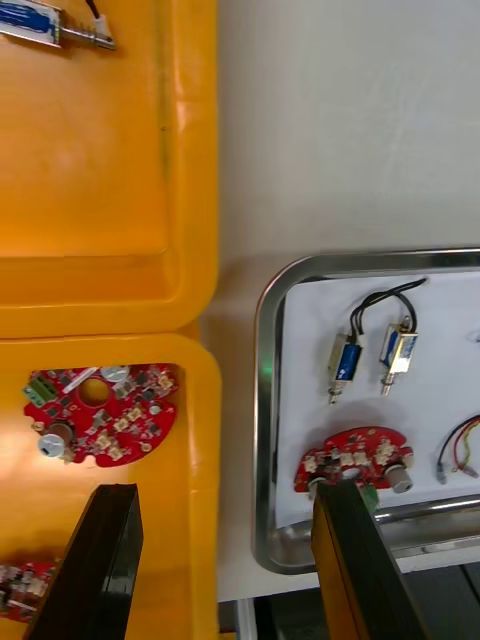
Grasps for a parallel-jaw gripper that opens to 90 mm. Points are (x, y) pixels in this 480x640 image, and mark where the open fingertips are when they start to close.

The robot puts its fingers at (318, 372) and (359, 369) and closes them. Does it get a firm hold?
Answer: Yes

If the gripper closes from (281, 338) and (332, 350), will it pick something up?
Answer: No

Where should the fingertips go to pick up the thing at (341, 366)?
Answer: [[313, 363], [361, 369]]

